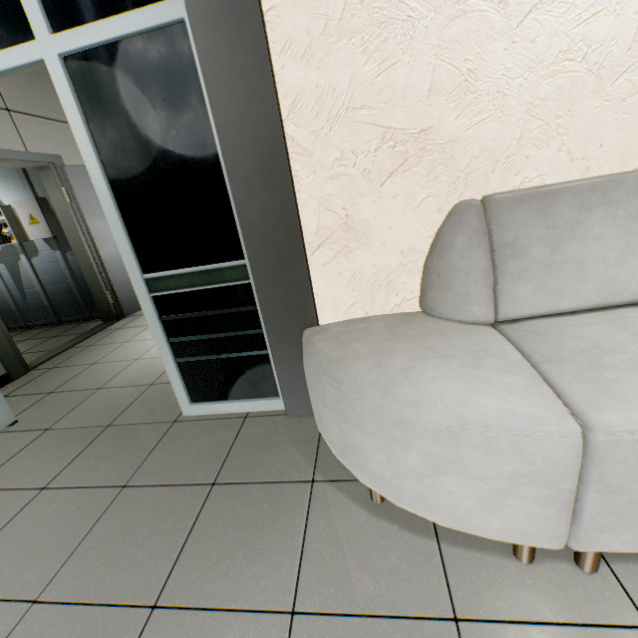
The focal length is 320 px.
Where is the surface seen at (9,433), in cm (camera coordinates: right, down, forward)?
(-225, 83, 231)

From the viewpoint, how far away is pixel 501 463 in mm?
852

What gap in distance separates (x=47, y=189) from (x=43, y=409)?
9.73 ft

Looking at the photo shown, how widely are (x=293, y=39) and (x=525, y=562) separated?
2072 mm

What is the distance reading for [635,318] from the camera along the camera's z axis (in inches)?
44.0

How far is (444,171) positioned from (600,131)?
600 mm

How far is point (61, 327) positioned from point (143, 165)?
4.54 m

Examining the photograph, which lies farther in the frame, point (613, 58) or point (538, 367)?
point (613, 58)

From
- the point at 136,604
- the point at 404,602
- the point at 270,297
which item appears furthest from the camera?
the point at 270,297

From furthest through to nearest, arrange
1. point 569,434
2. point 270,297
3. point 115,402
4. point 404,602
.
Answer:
point 115,402
point 270,297
point 404,602
point 569,434

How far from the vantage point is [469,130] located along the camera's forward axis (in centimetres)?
132

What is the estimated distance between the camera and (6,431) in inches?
92.4

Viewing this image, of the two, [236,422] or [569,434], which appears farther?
[236,422]

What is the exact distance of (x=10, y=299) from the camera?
4.96 m

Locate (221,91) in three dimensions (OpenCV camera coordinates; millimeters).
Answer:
(-408, -955, 1338)

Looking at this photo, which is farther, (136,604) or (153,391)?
(153,391)

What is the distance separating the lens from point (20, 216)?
428 centimetres

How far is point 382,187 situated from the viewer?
1.44 meters

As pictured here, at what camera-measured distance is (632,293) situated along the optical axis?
1.20 metres

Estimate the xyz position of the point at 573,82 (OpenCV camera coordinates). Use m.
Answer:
(0.98, -0.91, 1.22)

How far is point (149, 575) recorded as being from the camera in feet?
3.98

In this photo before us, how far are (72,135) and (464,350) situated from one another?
5.50 m

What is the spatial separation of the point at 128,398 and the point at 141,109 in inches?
79.0
